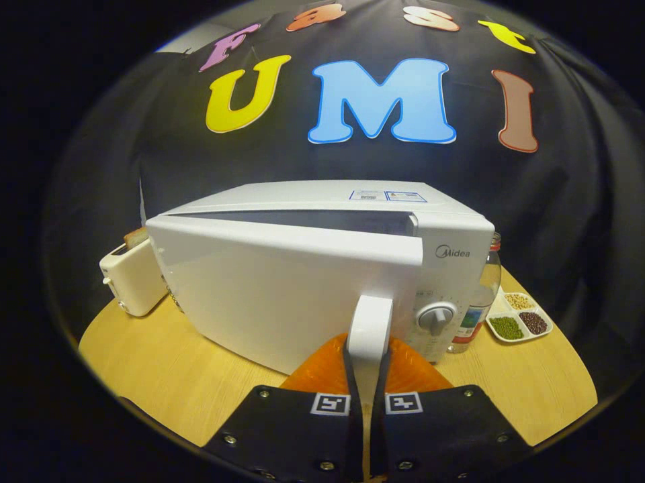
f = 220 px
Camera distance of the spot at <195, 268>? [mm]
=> 187
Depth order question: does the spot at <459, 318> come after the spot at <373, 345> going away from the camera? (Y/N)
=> Y
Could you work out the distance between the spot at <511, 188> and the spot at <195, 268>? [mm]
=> 645
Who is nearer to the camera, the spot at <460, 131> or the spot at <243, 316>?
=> spot at <243, 316>
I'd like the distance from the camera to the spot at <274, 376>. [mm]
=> 246
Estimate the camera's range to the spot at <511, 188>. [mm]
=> 383
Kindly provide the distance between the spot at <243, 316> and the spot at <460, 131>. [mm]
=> 569
